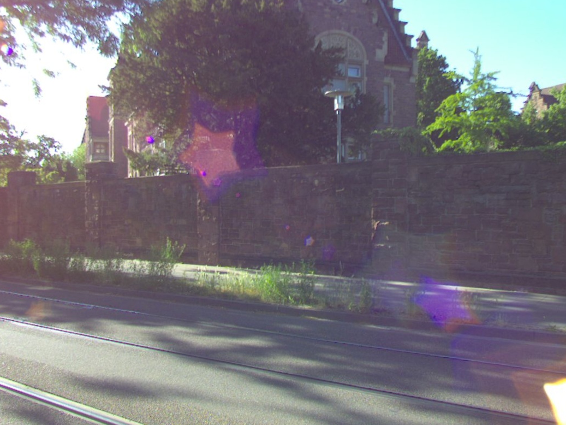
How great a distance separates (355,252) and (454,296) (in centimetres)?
267

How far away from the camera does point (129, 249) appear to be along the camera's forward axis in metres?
15.2

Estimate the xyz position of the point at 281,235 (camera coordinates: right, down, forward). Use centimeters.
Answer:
(-4, 49, 1211)

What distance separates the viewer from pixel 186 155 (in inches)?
817

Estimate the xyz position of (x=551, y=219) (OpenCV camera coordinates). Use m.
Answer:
(4.32, 0.11, 9.01)

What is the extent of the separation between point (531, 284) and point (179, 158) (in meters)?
14.4

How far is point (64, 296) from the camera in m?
9.94

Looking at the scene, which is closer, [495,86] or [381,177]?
[381,177]

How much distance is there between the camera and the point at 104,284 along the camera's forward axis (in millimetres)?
10600

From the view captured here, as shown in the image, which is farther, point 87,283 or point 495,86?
point 495,86

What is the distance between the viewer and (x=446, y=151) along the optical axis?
34.1 ft

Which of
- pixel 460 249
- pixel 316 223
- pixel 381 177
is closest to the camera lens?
pixel 460 249

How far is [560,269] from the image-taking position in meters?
8.90

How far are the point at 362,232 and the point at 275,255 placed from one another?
2.22 m

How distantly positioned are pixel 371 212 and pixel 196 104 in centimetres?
928

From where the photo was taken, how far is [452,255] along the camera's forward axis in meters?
9.95

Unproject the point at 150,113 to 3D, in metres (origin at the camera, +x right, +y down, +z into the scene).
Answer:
(-4.60, -3.33, 18.63)

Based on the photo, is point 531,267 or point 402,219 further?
point 402,219

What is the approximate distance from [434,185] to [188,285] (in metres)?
4.86

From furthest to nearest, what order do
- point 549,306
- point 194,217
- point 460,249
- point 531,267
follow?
point 194,217 > point 460,249 > point 531,267 > point 549,306

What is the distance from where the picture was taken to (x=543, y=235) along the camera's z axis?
909 cm

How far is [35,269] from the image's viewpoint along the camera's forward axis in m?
12.6

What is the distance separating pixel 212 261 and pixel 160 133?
10.5m
